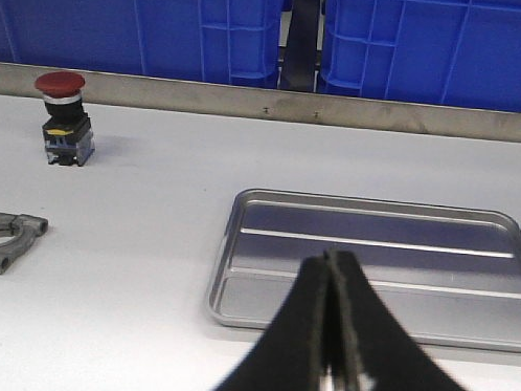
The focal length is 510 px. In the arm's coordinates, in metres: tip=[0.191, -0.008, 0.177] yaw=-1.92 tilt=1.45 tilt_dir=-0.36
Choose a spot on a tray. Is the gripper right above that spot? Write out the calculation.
Tray: pixel (386, 275)
Going straight down, the gripper lands: below the image
Offset right in the image ≈ 0.053 m
Offset up in the image ≈ 0.205 m
Image right, in the arm's axes = (cos(yaw), sin(yaw)) = (cos(-1.92), sin(-1.92)) = (-0.342, -0.940)
Image up, in the arm's axes = (-sin(yaw), cos(yaw)) = (0.940, -0.342)
Move = offset right × image right + offset up × image up = 0.053 × (-0.342, -0.940) + 0.205 × (0.940, -0.342) = (0.175, -0.120) m
Goal = tip + move = (0.191, -0.008) + (0.175, -0.120) = (0.366, -0.128) m
Distance to move = √(0.175² + (-0.120)²) = 0.212 m
Lined up (within 0.02 m)? 0.212 ≥ 0.02, so no
